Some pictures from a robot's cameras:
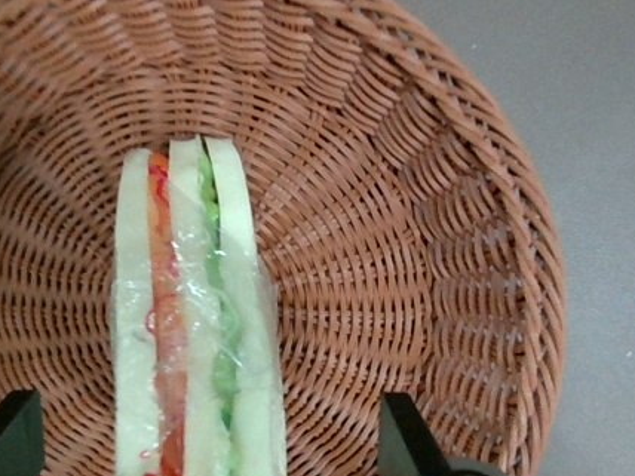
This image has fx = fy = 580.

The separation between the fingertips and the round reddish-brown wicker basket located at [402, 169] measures 13.4cm.
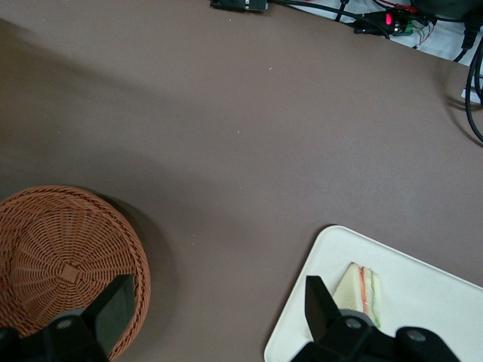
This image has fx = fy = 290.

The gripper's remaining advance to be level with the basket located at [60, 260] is 29.6cm.
